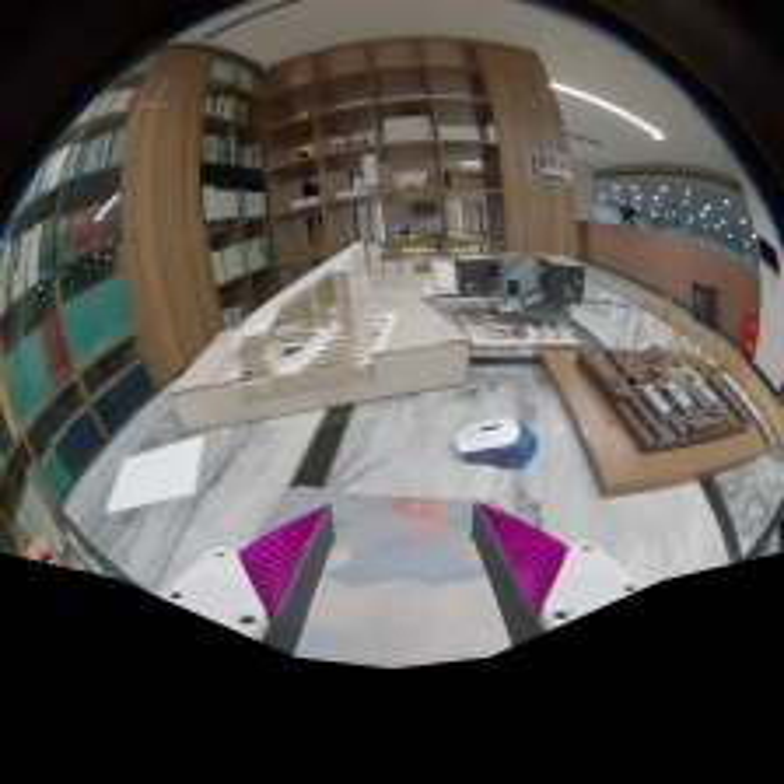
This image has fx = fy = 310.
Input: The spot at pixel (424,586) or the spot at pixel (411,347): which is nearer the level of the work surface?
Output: The spot at pixel (424,586)
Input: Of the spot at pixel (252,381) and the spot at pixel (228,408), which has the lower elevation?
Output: The spot at pixel (228,408)
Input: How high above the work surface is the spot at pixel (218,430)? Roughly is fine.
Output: 0 cm
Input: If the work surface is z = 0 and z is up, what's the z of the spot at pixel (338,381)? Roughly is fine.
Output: 5 cm
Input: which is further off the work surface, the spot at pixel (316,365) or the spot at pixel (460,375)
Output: The spot at pixel (316,365)
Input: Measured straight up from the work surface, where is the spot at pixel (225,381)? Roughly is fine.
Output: 8 cm
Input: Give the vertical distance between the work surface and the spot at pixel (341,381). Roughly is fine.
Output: 4 cm
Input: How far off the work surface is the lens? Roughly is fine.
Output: 28 cm
